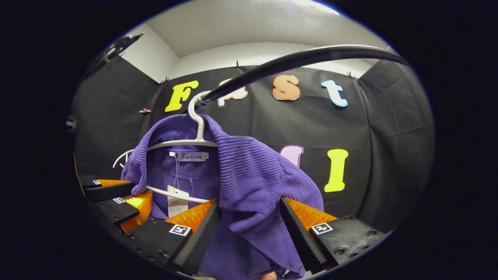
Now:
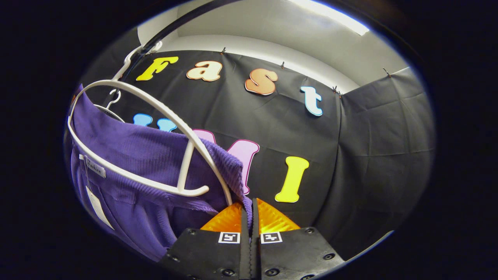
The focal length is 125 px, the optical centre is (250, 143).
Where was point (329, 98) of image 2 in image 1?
[348, 85]
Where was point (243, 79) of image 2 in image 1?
[269, 89]
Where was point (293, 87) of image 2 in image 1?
[314, 85]
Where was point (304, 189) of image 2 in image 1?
[348, 177]
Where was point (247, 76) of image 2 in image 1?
[271, 85]
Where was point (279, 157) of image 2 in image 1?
[321, 153]
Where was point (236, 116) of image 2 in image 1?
[276, 125]
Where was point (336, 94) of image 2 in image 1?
[353, 79]
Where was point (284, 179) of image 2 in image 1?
[329, 172]
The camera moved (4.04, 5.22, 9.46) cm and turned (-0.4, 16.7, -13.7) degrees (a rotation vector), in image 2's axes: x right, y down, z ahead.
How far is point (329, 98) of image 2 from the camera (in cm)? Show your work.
In image 1: (348, 85)
Lens distortion: too large to triangulate
Depth by eye: about 85.3 cm
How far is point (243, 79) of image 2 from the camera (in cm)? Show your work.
In image 1: (269, 89)
Lens distortion: too large to triangulate
Depth by eye: about 69.5 cm
